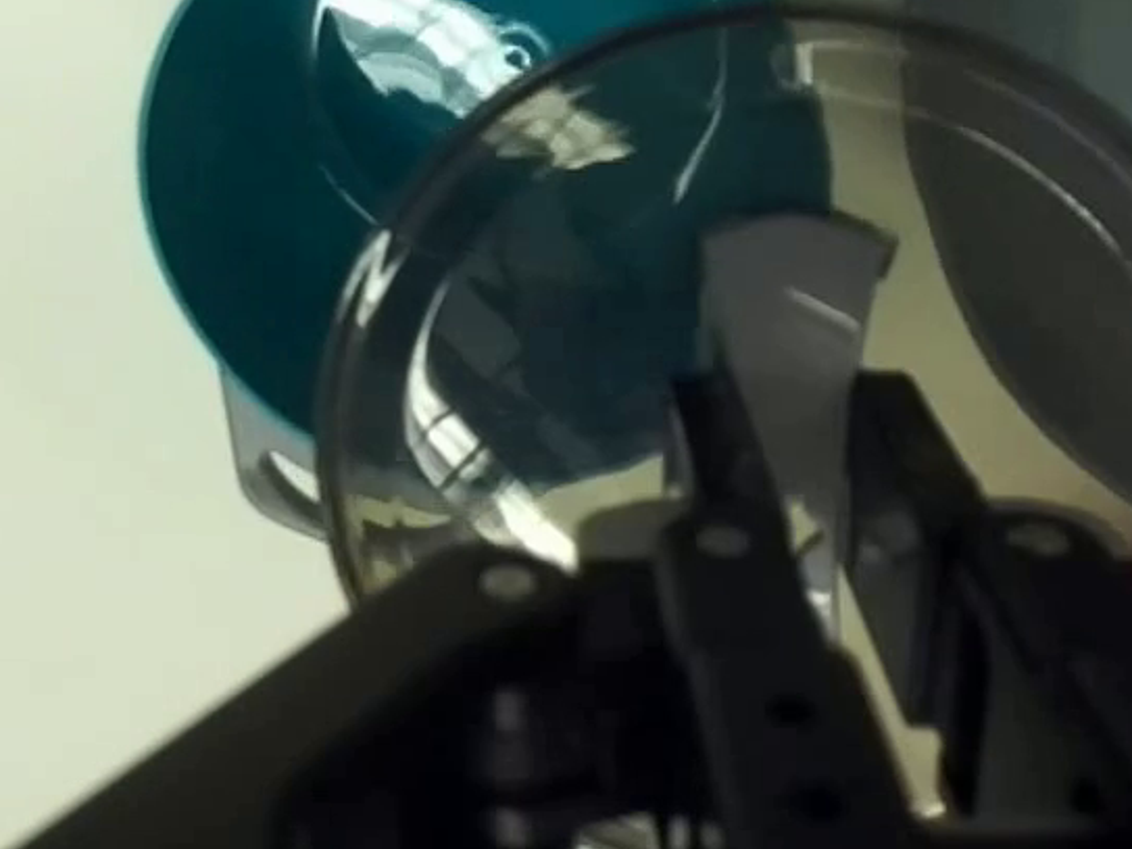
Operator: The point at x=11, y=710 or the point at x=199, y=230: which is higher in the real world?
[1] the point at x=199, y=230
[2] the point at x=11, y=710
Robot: 1
